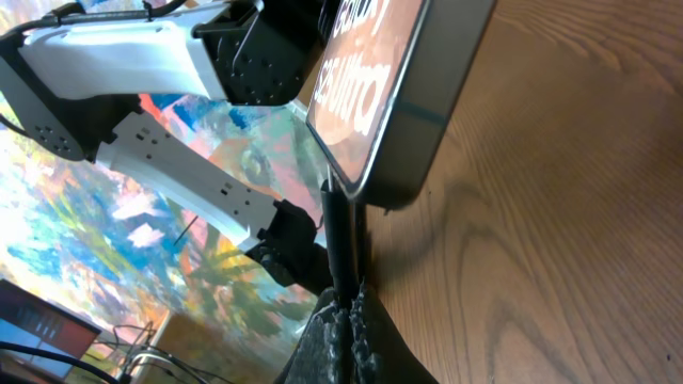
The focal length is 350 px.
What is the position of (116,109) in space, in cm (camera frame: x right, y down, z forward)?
(-23.2, -8.5, 35.9)

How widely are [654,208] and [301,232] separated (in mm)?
346

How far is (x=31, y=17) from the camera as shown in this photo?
2.799ft

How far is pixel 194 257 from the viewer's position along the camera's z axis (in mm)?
1327

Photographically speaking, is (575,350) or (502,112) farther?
(502,112)

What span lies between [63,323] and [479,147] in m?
1.498

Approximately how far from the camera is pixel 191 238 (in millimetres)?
1272

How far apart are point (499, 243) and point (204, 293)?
4.459ft

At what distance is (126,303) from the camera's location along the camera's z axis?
4.950ft

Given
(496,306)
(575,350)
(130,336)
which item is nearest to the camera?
(575,350)

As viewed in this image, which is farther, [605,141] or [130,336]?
[130,336]

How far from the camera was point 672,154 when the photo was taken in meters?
0.269

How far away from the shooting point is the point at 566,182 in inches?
13.02

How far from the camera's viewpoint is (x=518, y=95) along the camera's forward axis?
1.570 ft

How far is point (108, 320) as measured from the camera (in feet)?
5.194

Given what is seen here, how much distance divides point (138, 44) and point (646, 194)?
414 millimetres

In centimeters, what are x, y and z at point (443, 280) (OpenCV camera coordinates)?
(11.6, 9.9, 38.2)
